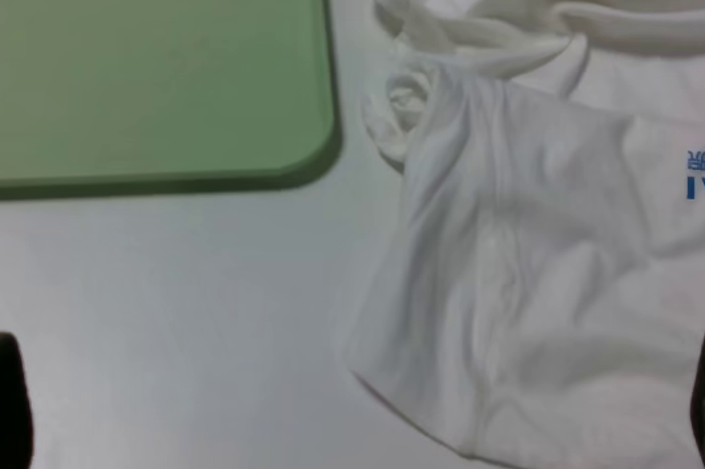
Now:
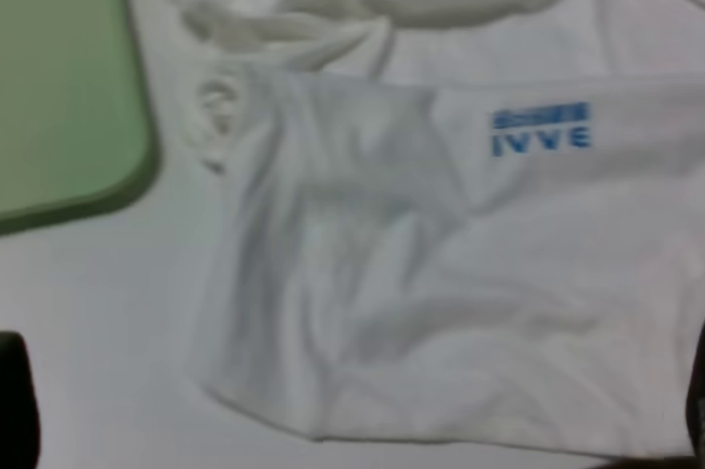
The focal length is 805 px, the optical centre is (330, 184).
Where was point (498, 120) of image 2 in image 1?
[696, 160]
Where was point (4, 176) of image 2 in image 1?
[191, 140]
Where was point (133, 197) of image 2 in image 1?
[309, 180]
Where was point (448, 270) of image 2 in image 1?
[624, 308]
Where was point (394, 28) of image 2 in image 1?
[590, 48]
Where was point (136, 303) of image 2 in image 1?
[300, 285]
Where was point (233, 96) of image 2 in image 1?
[423, 94]
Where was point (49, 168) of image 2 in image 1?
[234, 139]
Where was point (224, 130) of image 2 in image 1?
[408, 128]
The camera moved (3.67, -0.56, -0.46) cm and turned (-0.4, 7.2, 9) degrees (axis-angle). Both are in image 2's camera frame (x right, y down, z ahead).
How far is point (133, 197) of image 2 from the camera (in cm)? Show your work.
Match in image 1: (309, 180)
Lens distortion: small
With the camera's turn undone = (309, 180) rotated by (0.4, -7.2, -9) degrees = (206, 186)
Disparity in x = 206 - 133 = 73 px
Pixels from centre = 206 - 330 = -124 px
Depth = (focal length · move right - pixels from centre · move ahead) / disparity = (805 · 3.67 - (-124) · (-0.46)) / 73 = (2954.35 - 57.04) / 73 = 2897.31 / 73 = 39.7 cm
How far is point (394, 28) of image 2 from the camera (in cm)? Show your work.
Match in image 1: (590, 48)
Lens distortion: small
With the camera's turn undone = (590, 48) rotated by (0.4, -7.2, -9) degrees = (459, 16)
Disparity in x = 459 - 394 = 65 px
Pixels from centre = 459 - 330 = 129 px
Depth = (focal length · move right - pixels from centre · move ahead) / disparity = (805 · 3.67 - 129 · (-0.46)) / 65 = (2954.35 - (-59.34)) / 65 = 3013.69 / 65 = 46.4 cm
